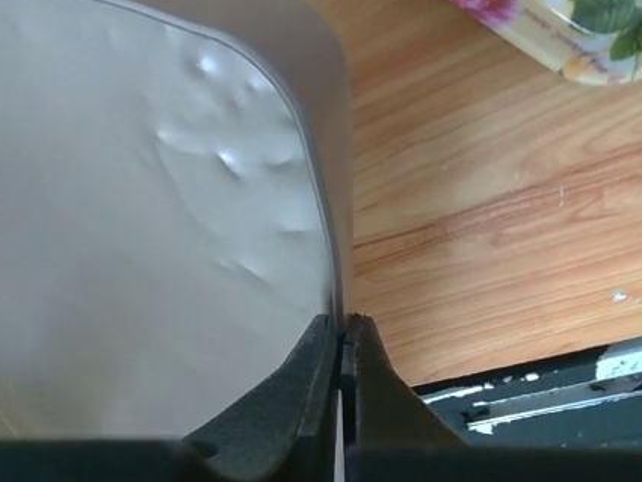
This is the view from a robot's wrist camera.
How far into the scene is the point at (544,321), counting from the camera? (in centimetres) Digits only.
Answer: 23.5
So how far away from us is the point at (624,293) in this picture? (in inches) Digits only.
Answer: 8.7
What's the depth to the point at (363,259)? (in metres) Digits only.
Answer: 0.248
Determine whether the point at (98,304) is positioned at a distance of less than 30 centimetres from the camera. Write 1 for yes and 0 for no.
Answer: 1
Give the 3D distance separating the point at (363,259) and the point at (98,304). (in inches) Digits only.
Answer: 3.7
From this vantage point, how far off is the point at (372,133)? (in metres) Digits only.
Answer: 0.223
